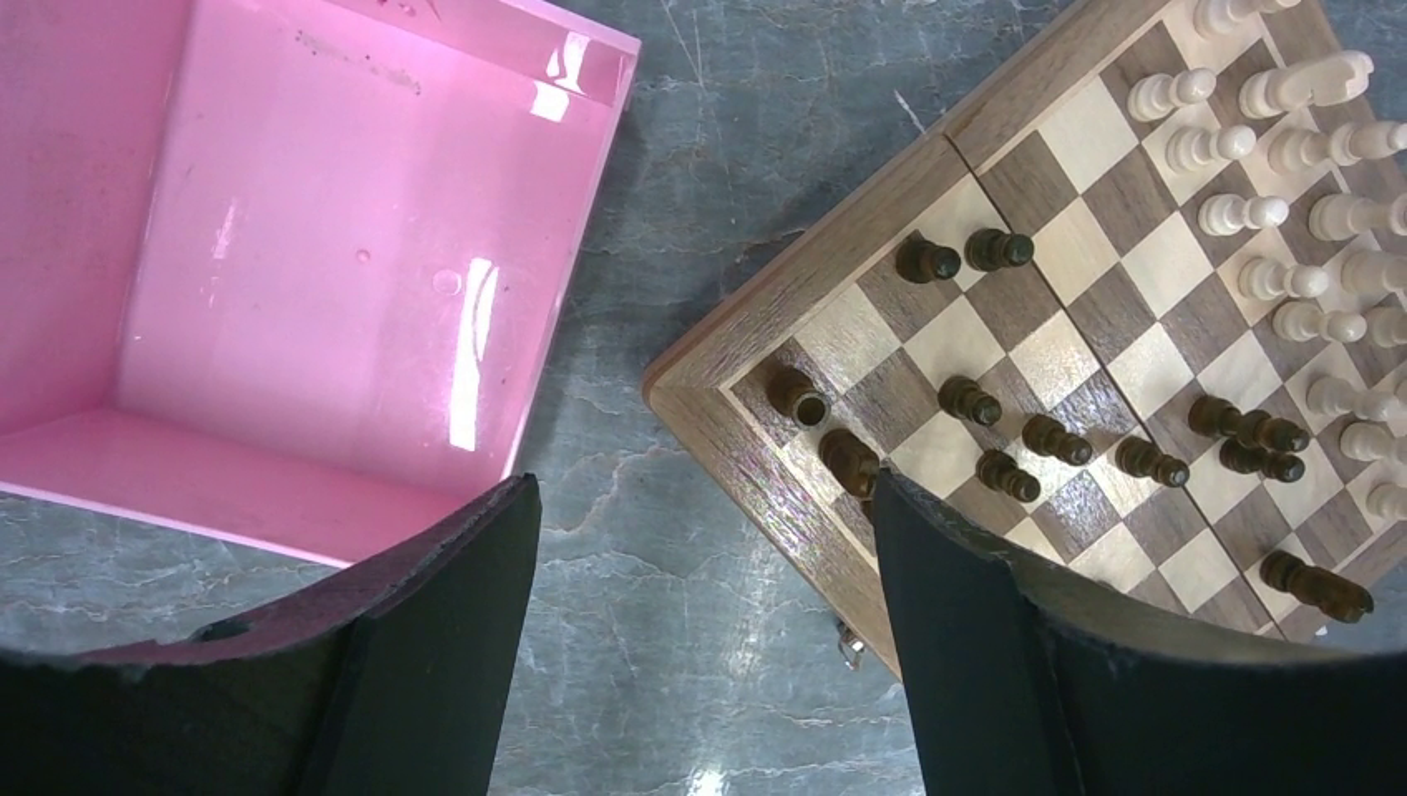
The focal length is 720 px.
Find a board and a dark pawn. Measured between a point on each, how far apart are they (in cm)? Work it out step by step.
Board: at (1110, 332), depth ≈ 27.9 cm
Dark pawn: at (1004, 476), depth ≈ 26.8 cm
Offset across the image ≈ 7.2 cm
Depth offset = 27.9 - 26.8 = 1.1 cm
Total distance = √(offset across the image² + depth offset²) = √(7.2² + 1.1²) = 7.3 cm
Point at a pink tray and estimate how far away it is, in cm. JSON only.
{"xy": [301, 169], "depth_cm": 24.7}
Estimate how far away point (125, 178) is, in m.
0.228
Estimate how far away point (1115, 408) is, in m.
0.286
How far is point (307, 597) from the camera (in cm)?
8.5
